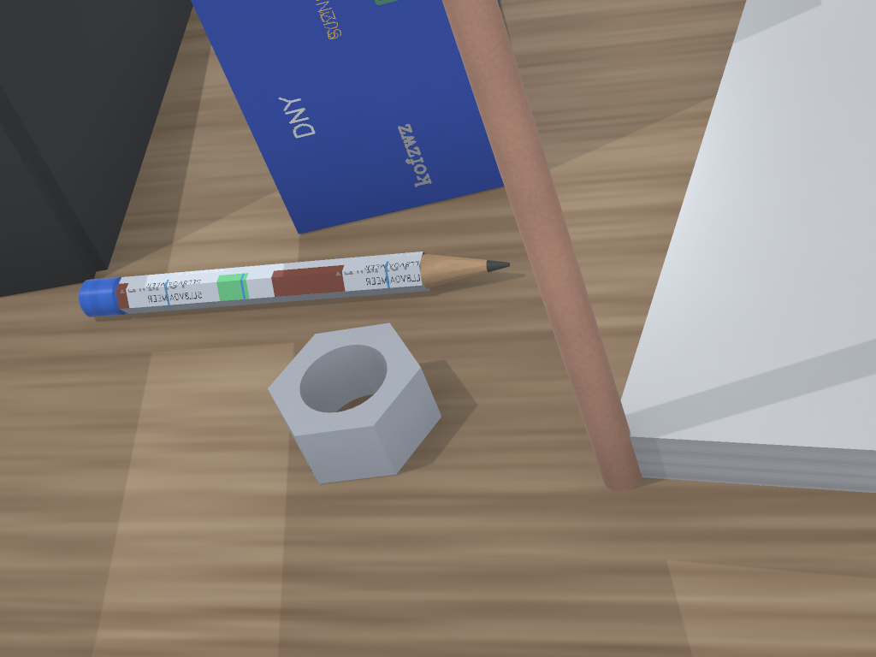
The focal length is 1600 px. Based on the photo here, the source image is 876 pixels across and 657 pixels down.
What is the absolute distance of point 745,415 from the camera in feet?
1.072

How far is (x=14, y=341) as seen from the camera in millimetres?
438

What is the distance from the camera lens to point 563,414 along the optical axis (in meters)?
0.360

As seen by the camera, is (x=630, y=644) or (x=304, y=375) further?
(x=304, y=375)

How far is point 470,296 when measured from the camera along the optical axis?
39.7 cm

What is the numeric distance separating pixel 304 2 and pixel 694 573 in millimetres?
165

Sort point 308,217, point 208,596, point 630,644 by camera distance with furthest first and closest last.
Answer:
point 308,217 > point 208,596 > point 630,644

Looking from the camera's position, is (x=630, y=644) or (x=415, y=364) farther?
(x=415, y=364)

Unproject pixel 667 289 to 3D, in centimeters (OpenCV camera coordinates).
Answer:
(5.2, -0.9, 35.9)

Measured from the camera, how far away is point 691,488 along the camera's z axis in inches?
13.17

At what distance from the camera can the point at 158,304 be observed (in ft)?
1.384

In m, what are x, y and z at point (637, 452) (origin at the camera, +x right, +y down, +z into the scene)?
(0.042, 0.026, 0.335)

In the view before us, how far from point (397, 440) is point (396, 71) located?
0.320 feet

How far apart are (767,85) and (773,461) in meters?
0.118

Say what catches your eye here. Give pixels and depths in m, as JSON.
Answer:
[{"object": "pencil", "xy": [277, 283], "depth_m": 0.409}]

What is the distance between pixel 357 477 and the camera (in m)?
0.363

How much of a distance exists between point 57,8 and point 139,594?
0.574 ft

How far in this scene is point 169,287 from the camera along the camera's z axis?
0.419 meters
